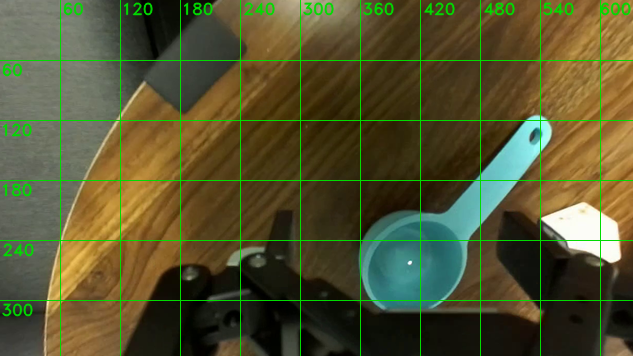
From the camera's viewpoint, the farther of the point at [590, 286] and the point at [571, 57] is the point at [571, 57].
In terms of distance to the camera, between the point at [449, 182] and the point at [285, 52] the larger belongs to the point at [449, 182].
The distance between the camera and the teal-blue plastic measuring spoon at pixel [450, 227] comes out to 21.7cm.
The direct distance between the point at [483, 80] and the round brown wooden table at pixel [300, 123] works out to 10.6cm.
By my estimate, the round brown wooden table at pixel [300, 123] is 21.4cm from the camera.
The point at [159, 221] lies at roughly 22.6cm from the camera.
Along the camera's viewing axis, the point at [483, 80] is 21.4cm out.
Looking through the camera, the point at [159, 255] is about 23.4cm away.
